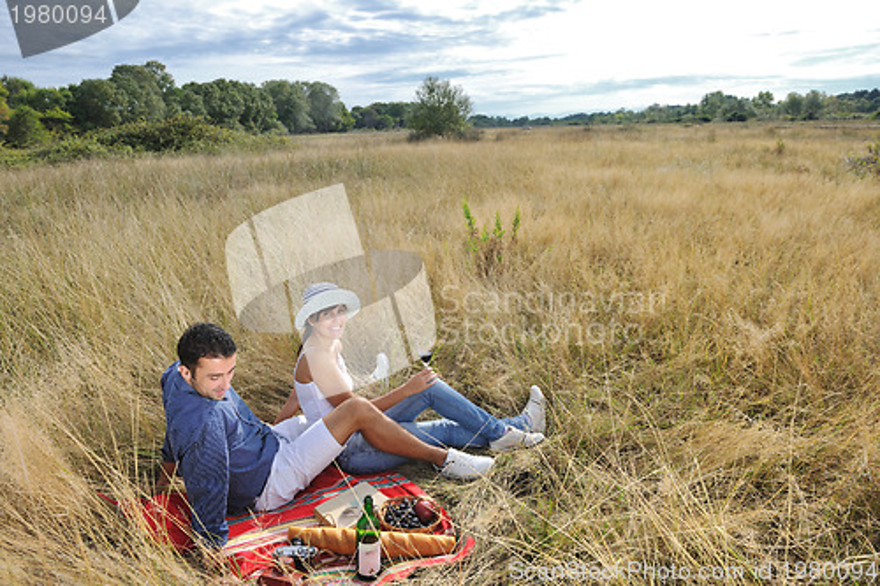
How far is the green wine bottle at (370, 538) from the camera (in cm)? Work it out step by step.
Endpoints: (368, 495), (368, 581)
True size ≈ 35.2 cm
Size in the image = 581 - 495 = 86 px
Focal length ≈ 480 px
Depth = focal length × true size / size in the image = 480 × 35.2 / 86 = 196.5 cm
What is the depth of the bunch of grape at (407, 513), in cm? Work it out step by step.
Endpoints: (381, 513), (440, 513)
True size ≈ 27.8 cm
Size in the image = 440 - 381 = 59 px
Depth = focal length × true size / size in the image = 480 × 27.8 / 59 = 226.2 cm
